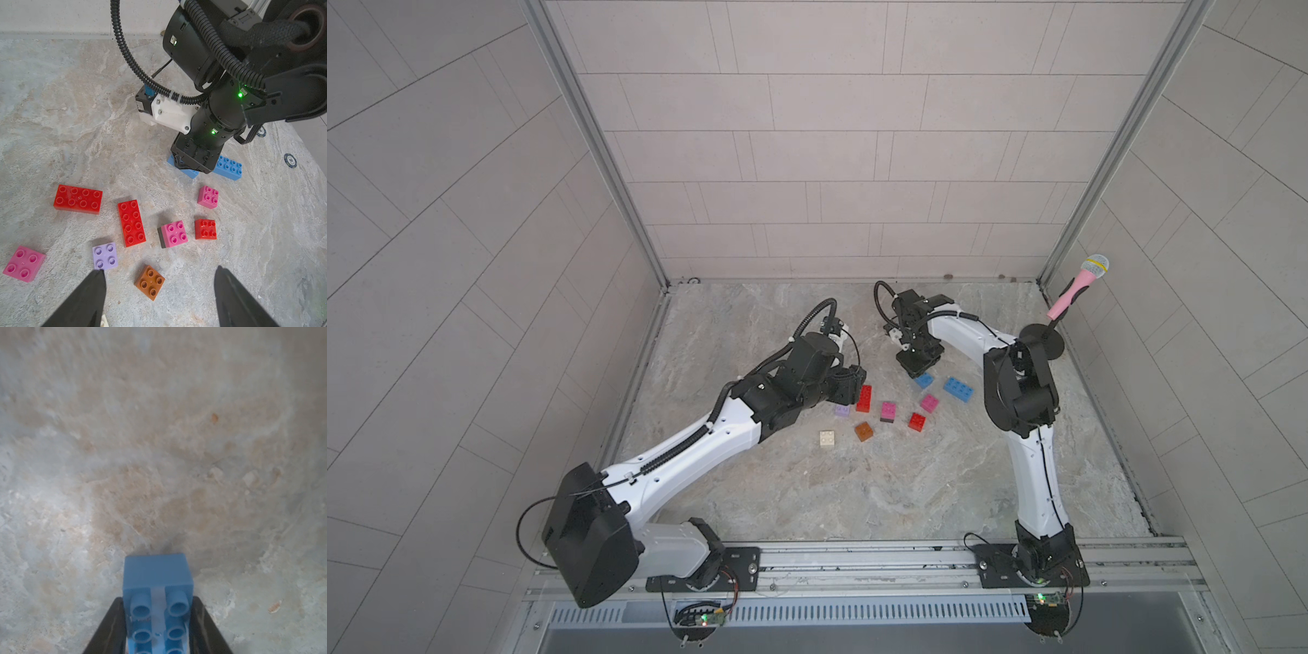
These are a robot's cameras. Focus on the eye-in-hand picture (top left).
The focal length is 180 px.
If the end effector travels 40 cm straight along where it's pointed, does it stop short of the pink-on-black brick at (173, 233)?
no

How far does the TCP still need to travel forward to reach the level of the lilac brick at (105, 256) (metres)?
around 0.112 m

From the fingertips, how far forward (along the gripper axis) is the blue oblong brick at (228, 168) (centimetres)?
around 27.3 cm

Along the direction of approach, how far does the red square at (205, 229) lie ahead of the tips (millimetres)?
around 177 mm

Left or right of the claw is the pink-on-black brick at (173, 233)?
right

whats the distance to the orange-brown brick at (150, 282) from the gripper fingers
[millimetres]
around 187 mm

